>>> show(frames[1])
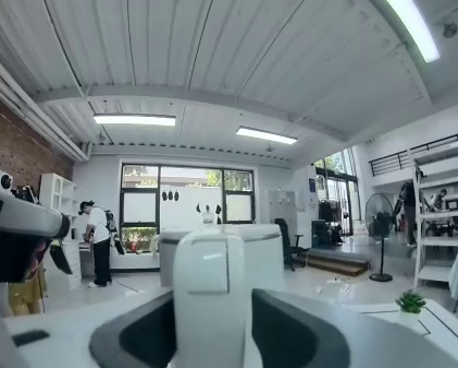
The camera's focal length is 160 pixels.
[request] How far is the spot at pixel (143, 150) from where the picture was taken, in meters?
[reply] About 3.57 metres.
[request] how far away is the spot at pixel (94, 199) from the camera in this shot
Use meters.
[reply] Its depth is about 3.08 metres.
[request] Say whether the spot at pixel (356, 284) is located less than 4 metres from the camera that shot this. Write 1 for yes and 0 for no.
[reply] 1
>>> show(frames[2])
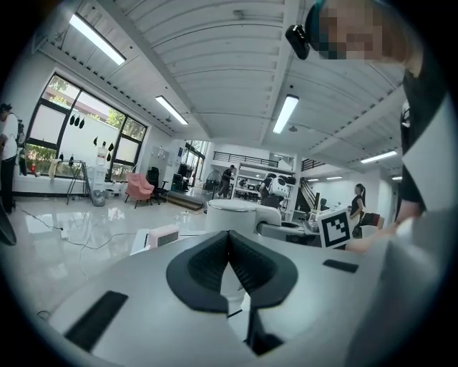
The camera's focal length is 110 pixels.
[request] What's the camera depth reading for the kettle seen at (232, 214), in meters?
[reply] Its depth is about 0.22 metres.
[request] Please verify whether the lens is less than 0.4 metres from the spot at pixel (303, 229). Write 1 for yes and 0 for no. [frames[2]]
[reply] 1
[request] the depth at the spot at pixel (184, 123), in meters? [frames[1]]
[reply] Roughly 2.96 metres.
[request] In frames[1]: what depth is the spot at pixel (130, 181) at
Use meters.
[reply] Roughly 3.63 metres from the viewpoint.
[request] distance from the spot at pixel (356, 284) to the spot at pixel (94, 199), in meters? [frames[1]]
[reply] Roughly 5.31 metres.
